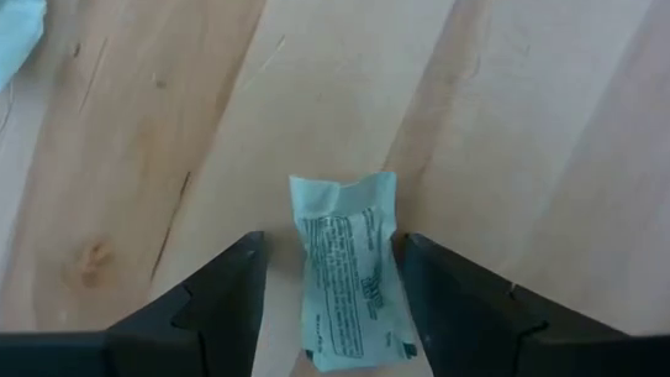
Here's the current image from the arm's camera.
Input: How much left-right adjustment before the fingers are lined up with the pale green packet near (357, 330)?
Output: Right by 0.6 centimetres
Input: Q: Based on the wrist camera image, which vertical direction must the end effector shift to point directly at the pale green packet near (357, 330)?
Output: Down
